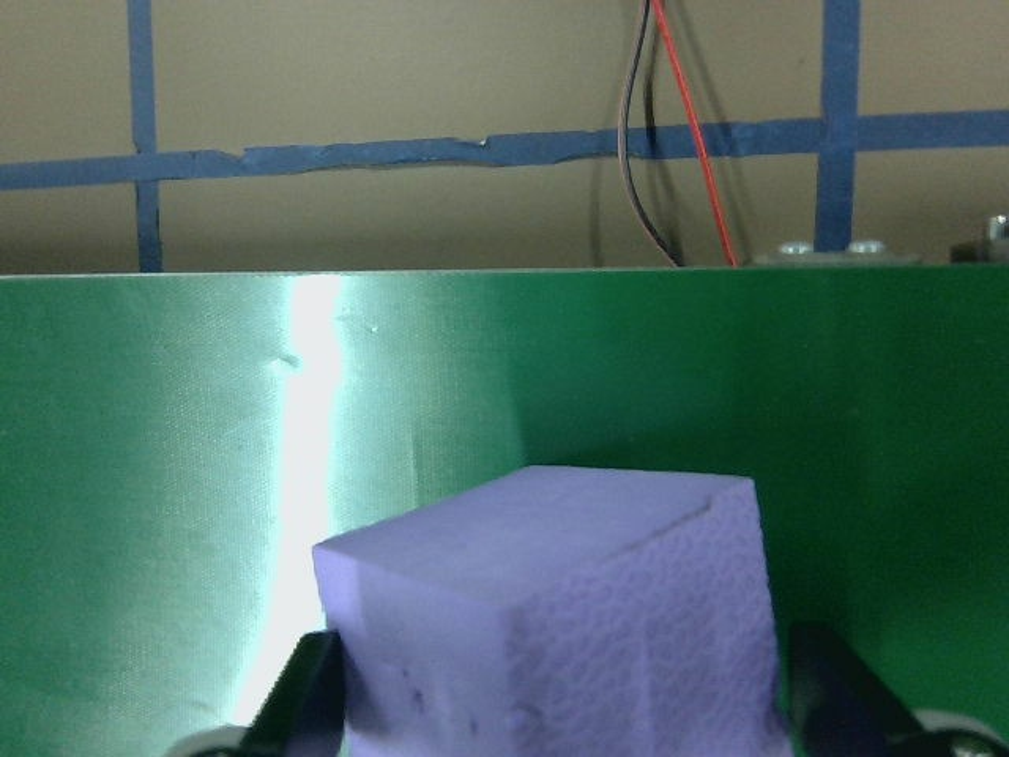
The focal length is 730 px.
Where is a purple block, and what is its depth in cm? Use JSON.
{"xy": [552, 611], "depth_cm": 10.7}
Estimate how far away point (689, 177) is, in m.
0.222
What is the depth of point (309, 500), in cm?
19.3
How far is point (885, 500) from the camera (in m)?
0.157
